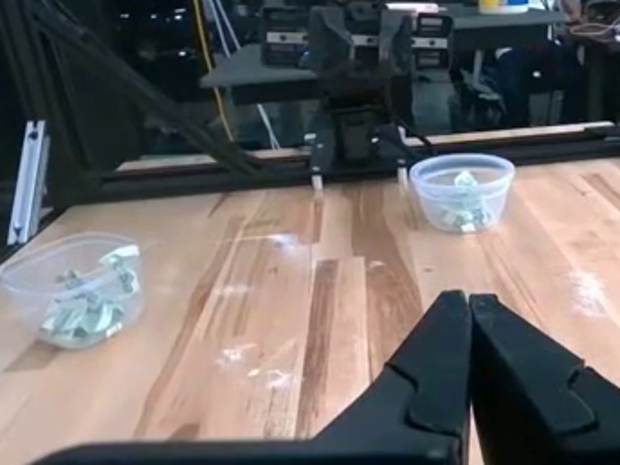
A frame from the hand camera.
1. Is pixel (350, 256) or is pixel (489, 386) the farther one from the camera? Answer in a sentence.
Pixel (350, 256) lies farther out.
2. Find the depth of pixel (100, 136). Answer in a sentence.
I'd say 80.9 cm.
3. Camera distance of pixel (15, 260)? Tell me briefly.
64.1 cm, roughly.
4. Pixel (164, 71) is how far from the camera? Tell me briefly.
About 351.1 cm from the camera.
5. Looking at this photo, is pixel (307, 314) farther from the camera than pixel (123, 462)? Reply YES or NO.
YES
